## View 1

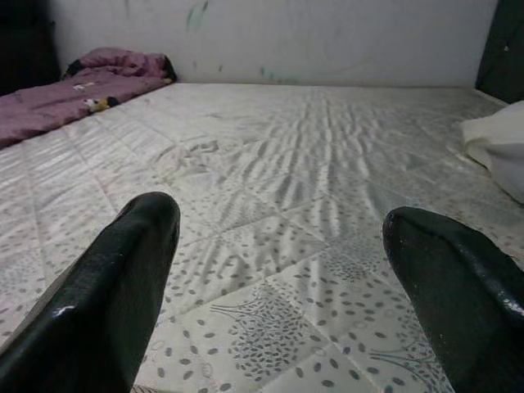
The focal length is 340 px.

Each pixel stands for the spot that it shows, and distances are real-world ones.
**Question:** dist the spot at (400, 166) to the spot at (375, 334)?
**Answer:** My estimate is 16.5 in.

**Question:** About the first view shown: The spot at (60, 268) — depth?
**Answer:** Close to 14.8 in.

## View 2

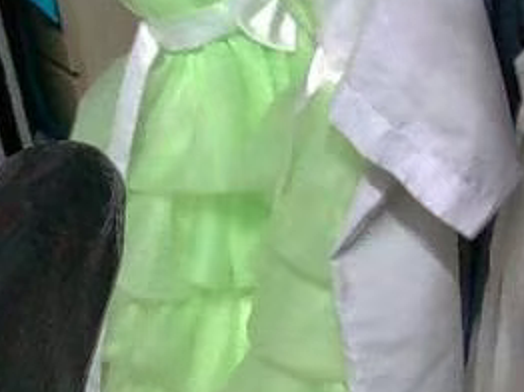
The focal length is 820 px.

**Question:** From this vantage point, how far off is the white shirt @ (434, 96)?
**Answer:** Its depth is about 17.0 in.

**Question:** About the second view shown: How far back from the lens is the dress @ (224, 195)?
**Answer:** Estimated at 28.0 in.

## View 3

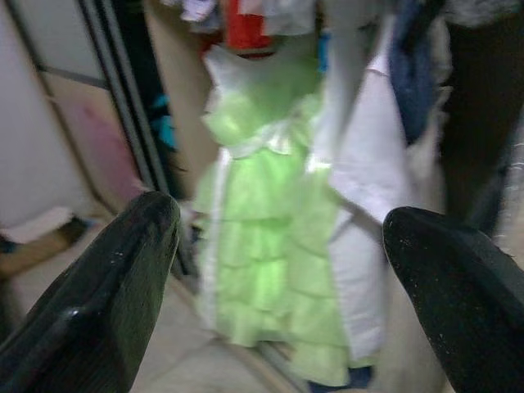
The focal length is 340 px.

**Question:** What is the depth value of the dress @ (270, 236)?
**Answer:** Looks like 27.1 in.

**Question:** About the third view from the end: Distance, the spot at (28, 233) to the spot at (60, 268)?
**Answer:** Approximately 4.4 in.

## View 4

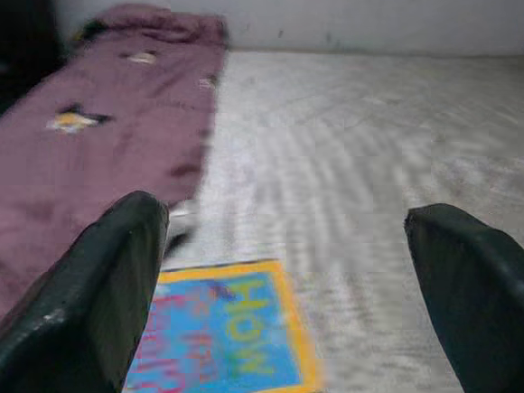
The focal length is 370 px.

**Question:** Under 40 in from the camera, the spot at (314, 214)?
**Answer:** Yes.

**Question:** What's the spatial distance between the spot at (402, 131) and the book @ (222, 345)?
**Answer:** It comes to 24.7 in.

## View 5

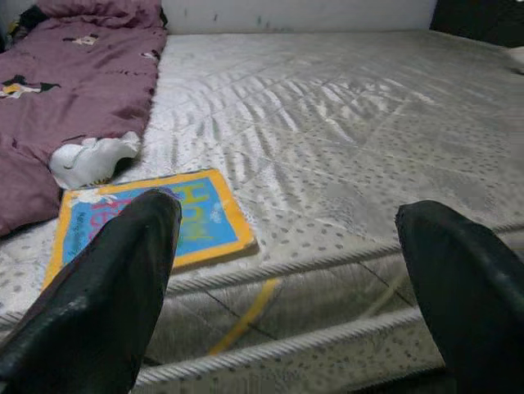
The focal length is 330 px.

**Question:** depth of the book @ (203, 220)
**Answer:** The depth is 13.9 in.

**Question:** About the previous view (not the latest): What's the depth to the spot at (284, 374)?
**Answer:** It's 12.1 in away.

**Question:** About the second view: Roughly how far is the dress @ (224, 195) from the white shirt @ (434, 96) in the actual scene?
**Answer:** The distance is about 12.2 in.

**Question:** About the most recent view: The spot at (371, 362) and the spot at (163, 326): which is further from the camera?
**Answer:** The spot at (371, 362).

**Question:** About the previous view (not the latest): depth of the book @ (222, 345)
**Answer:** The depth is 12.9 in.

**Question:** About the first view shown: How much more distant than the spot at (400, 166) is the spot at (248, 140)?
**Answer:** Close to 5.4 in.

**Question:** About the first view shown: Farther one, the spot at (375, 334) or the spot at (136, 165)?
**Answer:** The spot at (136, 165) is deeper.

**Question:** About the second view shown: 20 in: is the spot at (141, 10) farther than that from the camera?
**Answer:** Yes.

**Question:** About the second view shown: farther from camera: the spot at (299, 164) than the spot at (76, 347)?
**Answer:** Yes.

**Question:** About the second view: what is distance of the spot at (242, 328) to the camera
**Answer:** Around 29.5 in.

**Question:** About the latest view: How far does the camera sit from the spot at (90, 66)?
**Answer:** I'd estimate 31.8 in.

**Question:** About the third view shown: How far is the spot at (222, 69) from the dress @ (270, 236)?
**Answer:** Around 13.5 in, point to point.

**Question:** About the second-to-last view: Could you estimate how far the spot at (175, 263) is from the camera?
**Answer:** Approximately 16.6 in.

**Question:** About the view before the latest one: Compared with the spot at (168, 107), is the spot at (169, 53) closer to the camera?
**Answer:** No.

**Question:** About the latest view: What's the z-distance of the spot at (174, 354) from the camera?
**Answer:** Depth: 11.2 in.

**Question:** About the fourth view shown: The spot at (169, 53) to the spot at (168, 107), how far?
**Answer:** About 17.7 in.

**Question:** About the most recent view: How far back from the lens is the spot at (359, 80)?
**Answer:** Maybe 32.9 in.

